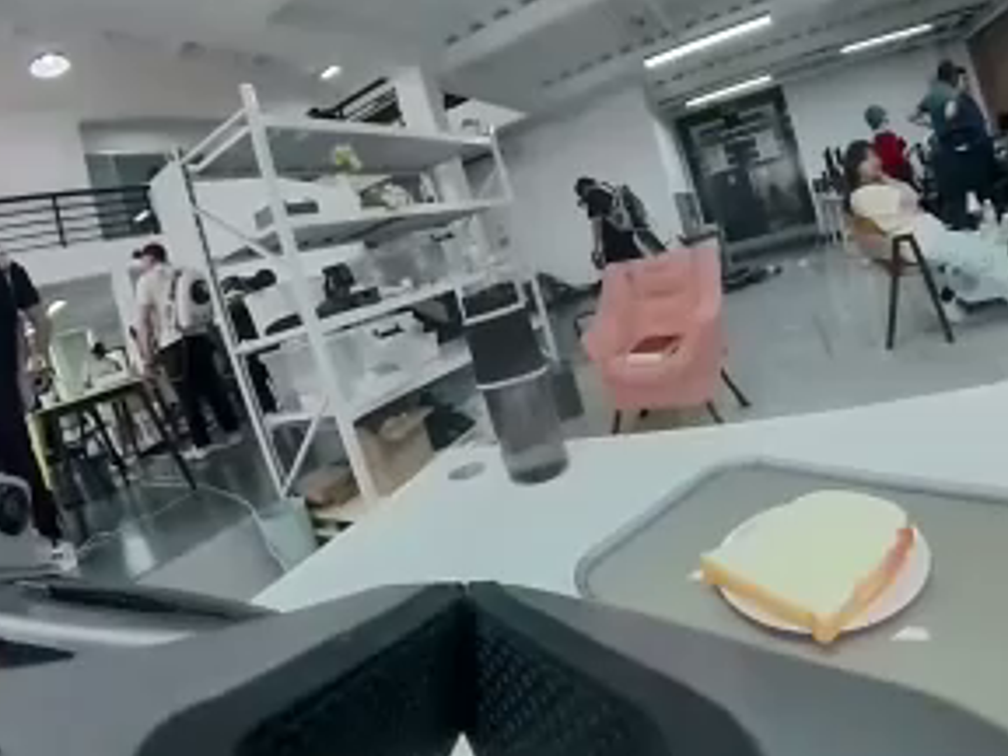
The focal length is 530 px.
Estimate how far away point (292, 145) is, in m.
2.31
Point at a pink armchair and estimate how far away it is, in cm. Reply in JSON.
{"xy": [652, 299], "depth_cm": 270.9}
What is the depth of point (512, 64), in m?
4.86
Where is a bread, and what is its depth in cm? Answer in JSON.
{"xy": [813, 558], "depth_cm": 31.1}
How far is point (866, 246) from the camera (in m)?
2.62
